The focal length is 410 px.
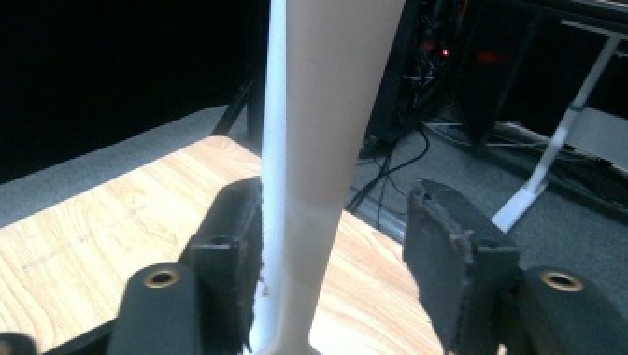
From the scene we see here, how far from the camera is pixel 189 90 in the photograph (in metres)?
1.610

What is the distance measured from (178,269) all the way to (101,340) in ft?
0.056

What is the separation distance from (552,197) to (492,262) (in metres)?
1.862

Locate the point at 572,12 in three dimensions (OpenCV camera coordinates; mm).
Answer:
(522, -334, 855)

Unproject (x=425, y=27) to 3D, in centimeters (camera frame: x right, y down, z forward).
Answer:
(49.4, -67.1, 186.2)

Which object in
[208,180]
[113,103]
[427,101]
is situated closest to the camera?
[208,180]

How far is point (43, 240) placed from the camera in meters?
0.460

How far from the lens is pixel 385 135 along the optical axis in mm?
1821

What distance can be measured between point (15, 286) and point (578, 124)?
1.657 meters

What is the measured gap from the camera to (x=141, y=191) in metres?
0.544

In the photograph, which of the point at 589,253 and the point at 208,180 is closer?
the point at 208,180

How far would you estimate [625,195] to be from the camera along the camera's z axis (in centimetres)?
173.1

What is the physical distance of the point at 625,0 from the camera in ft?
3.419

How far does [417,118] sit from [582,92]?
731 mm

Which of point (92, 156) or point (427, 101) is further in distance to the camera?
point (427, 101)

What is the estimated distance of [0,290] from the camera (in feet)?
1.313

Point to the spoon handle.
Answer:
(339, 111)

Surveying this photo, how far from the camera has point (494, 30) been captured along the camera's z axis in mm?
1695
